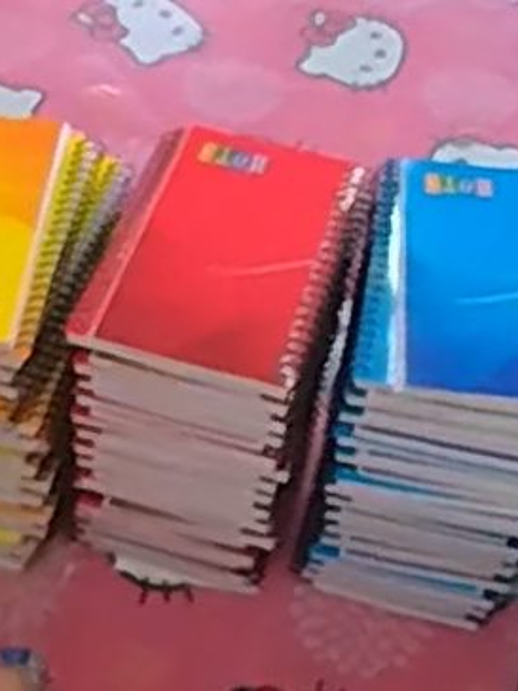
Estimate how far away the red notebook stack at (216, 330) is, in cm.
58.5
